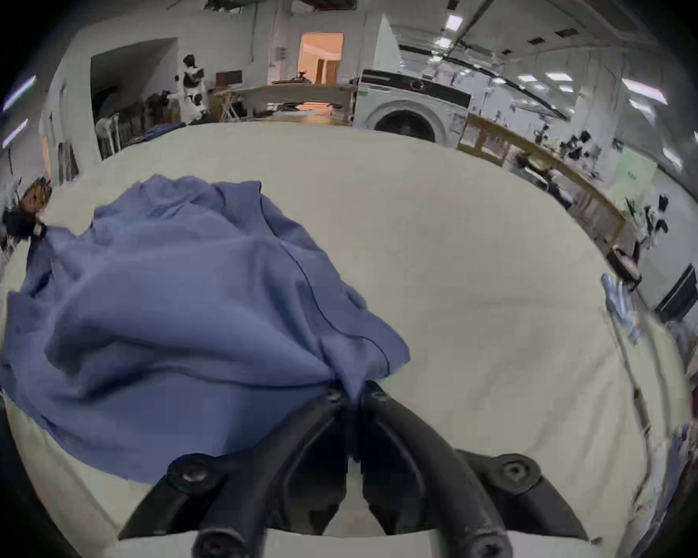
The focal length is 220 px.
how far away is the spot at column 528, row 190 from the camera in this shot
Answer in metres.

0.531 m

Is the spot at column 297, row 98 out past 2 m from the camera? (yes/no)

No

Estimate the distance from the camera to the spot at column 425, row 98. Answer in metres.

0.835 m

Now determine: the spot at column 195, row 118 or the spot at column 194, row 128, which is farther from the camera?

The spot at column 195, row 118

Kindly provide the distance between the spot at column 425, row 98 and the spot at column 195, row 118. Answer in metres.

3.512 m

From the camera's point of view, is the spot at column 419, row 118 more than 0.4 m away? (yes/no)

Yes

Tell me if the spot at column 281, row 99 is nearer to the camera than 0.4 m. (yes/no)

No

